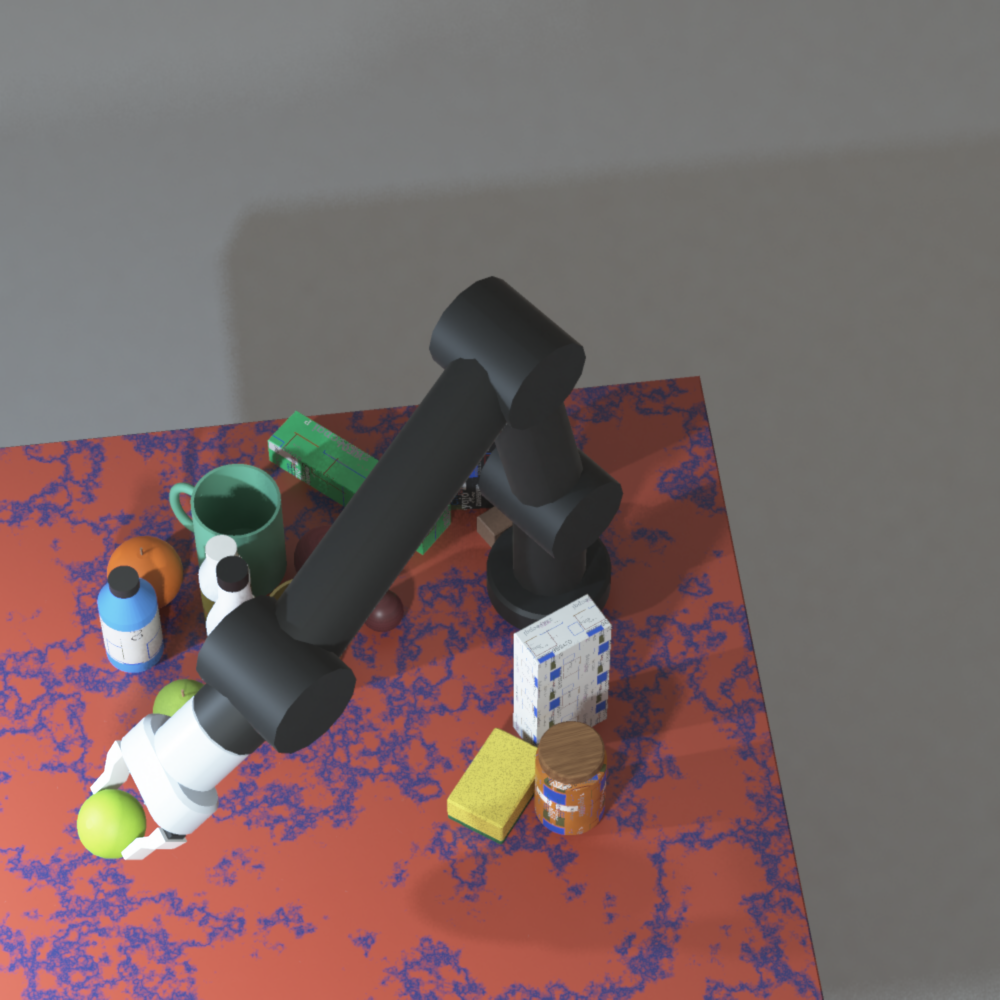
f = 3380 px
Using depth, how far is the mug located at (239, 516) from the spot at pixel (273, 443) in metres? 0.09 meters
How far are the spot at pixel (569, 679) and the box located at (561, 670) from each other in metres? 0.03 meters
please estimate depth for the box located at (561, 670)
(in metres) 3.16 meters
Can you measure the ball located at (386, 613) to the jar located at (570, 778) in metres? 0.30 meters
